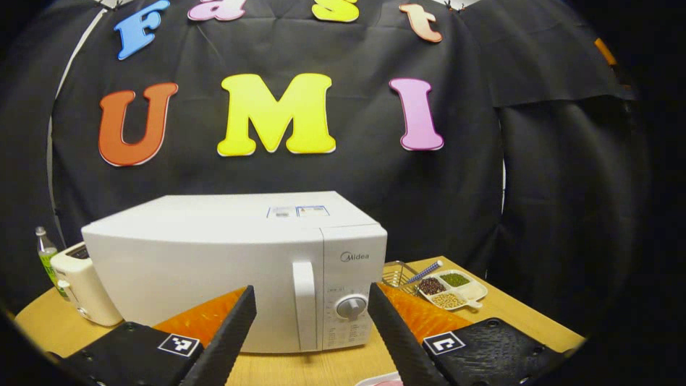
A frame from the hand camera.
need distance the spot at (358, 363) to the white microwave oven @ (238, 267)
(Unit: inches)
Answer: 9.8 in
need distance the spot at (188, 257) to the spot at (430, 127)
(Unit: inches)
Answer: 30.9 in
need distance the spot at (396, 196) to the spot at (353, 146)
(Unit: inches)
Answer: 9.0 in
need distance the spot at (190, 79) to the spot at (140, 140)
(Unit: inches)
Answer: 10.2 in
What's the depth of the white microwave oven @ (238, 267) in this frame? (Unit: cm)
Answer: 20.6 cm
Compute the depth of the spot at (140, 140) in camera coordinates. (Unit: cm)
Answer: 46.0 cm
